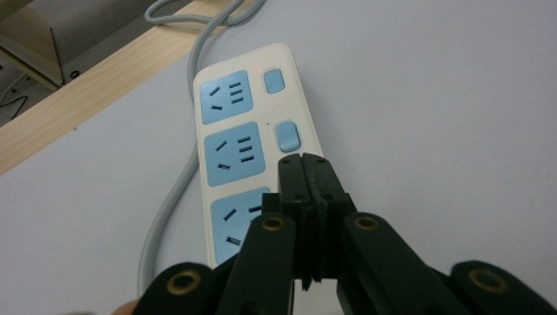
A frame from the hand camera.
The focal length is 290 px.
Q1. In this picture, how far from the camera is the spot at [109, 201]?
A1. 0.210 m.

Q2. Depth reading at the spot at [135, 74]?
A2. 0.297 m.

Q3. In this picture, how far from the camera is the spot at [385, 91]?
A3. 0.193 m.

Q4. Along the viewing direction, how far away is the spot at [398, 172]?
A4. 0.168 m.

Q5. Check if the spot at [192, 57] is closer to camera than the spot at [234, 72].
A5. Nope.

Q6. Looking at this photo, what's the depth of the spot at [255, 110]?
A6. 0.174 m.

